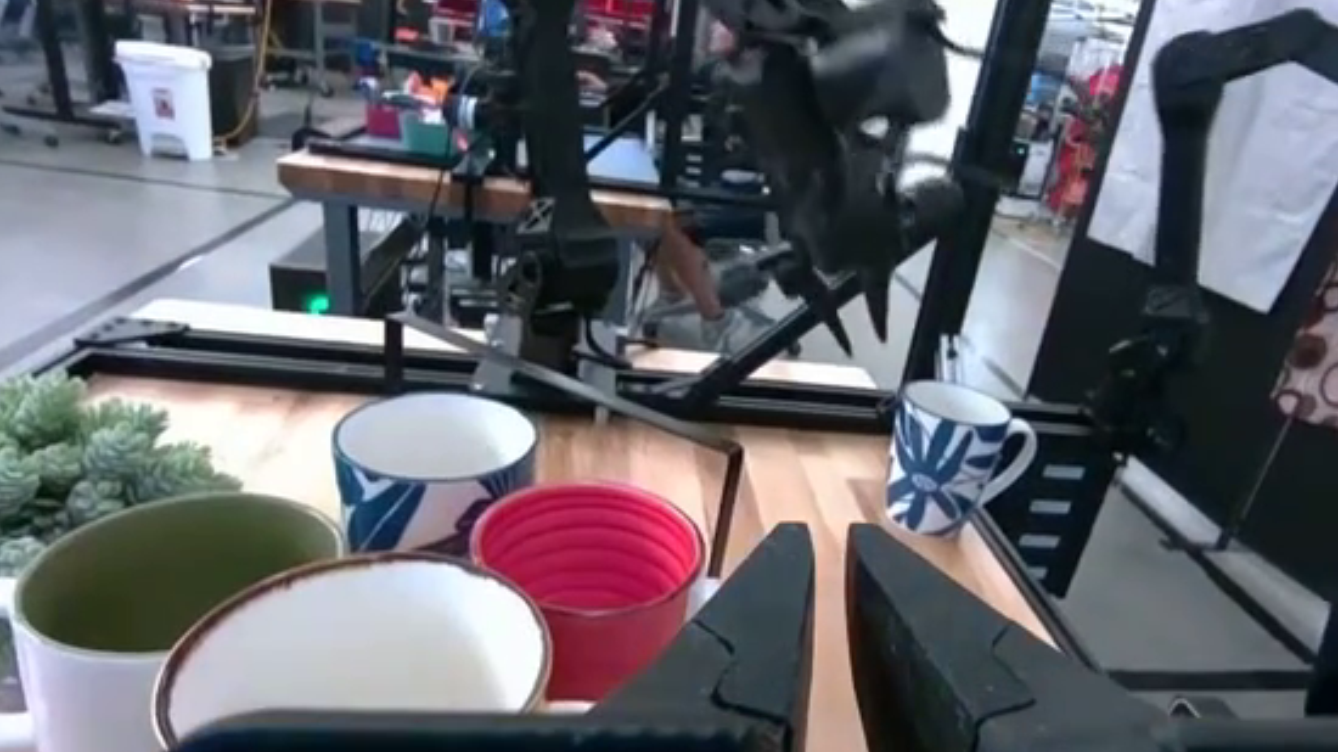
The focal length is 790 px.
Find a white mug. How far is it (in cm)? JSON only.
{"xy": [957, 427], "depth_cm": 57.6}
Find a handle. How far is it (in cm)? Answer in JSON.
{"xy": [1020, 427], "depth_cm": 61.3}
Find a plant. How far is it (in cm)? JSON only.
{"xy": [81, 463], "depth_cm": 33.6}
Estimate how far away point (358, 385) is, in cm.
69.4
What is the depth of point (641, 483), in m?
0.633
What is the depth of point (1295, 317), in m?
2.113
